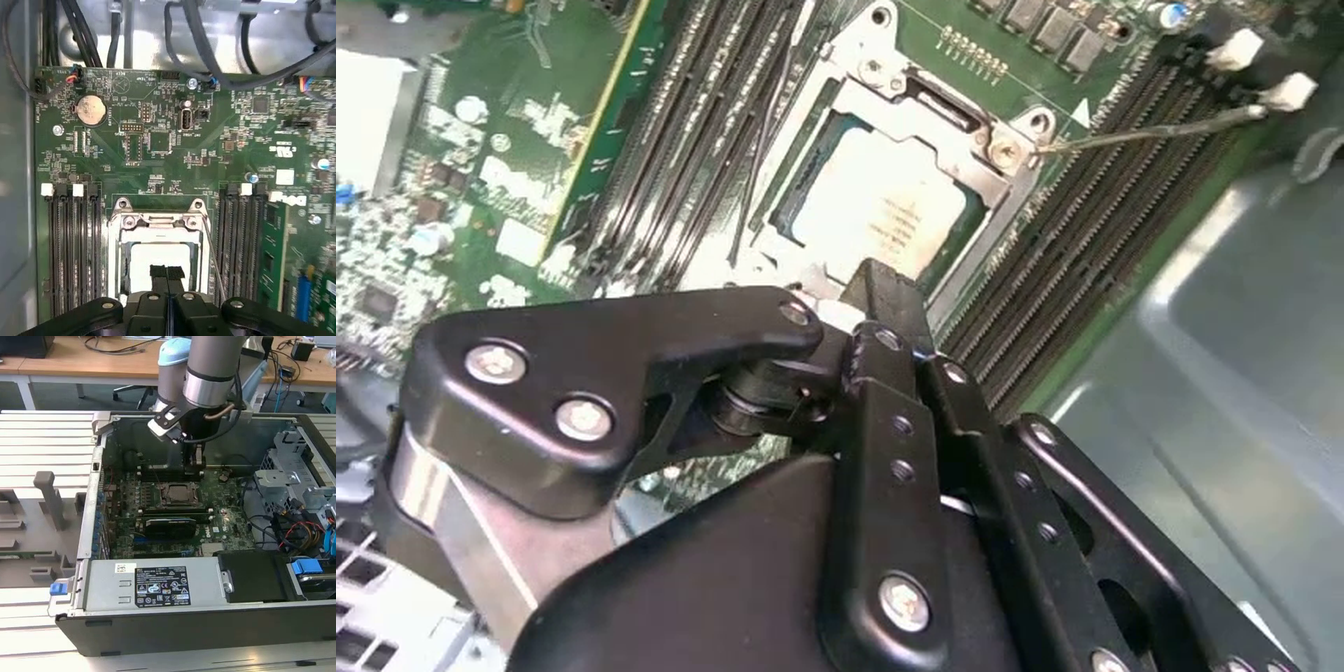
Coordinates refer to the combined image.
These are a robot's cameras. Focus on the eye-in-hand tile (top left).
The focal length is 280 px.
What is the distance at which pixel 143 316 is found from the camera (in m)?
0.10

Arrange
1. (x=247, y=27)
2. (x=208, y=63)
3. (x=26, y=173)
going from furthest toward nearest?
(x=247, y=27) → (x=26, y=173) → (x=208, y=63)

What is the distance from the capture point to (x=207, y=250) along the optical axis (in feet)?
0.70

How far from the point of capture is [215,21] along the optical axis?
21.5cm

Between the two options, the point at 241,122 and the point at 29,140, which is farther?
the point at 241,122

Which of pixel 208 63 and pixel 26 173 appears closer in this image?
pixel 208 63

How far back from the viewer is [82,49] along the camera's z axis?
7.91 inches

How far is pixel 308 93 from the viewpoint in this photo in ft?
0.65

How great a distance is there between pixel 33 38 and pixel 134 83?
78 millimetres

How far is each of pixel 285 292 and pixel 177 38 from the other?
214mm

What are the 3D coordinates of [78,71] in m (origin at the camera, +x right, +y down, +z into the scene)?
(-0.059, -0.064, 0.179)

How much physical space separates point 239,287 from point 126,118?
0.16 m

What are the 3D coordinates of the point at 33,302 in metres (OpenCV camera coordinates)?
(-0.101, 0.101, 0.200)

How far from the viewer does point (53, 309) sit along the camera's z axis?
20.2 centimetres

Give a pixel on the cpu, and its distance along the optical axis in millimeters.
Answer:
(143, 260), 201 millimeters

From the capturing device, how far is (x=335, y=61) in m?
0.23

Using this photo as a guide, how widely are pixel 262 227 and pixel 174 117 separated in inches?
4.17

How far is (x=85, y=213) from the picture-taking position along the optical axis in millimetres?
198
